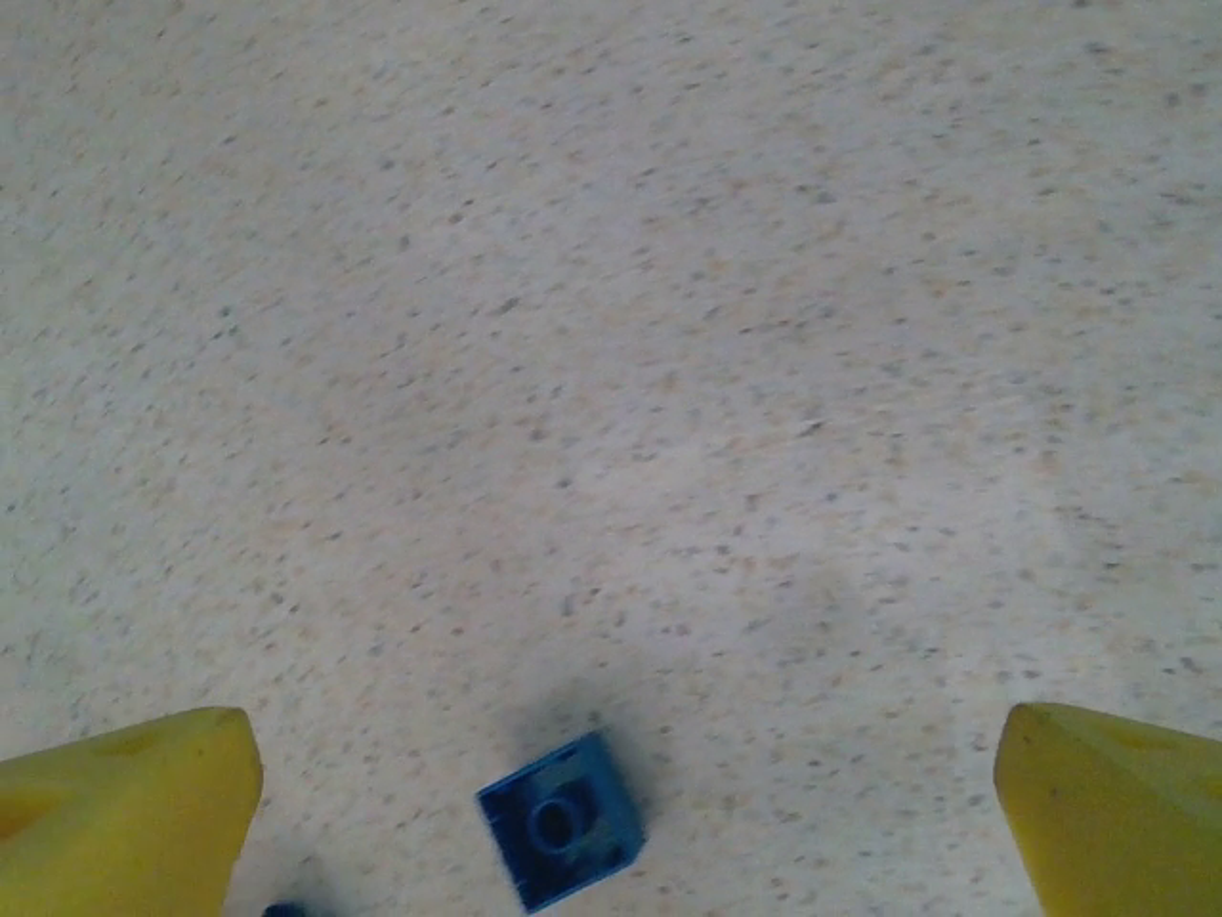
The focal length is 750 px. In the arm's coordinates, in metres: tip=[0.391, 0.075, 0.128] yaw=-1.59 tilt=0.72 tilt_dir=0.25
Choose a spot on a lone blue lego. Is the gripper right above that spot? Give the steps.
Lone blue lego: at (558, 822)
Where the gripper would land: (721, 686)
Gap right in the picture: about -0.040 m
Gap up in the picture: about -0.034 m
Picture right, in the arm's axes = (cos(yaw), sin(yaw)) = (cos(-1.59), sin(-1.59)) = (-0.019, -1.000)
Picture up, in the arm's axes = (-sin(yaw), cos(yaw)) = (1.000, -0.019)
Move = gap right * picture right + gap up * picture up = -0.040 * (-0.019, -1.000) + (-0.034) * (1.000, -0.019) = (-0.033, 0.041) m
Target = tip + move = (0.391, 0.075) + (-0.033, 0.041) = (0.358, 0.116) m
Distance to move = sqrt((-0.033)^2 + 0.041^2) = 0.053 m
Lined up (within 0.02 m)? 0.053 >= 0.02, so no
